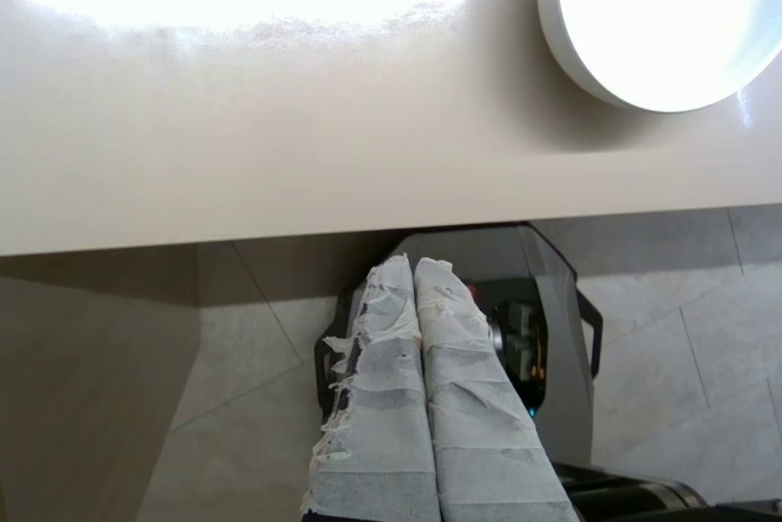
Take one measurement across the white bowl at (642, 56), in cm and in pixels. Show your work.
True size: about 9.4 cm
Opposite edges: (555, 56), (775, 56)
Apparent size = 775 - 555 = 220 px
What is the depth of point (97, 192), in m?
0.273
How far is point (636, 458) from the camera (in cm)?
149.5
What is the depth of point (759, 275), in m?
1.378
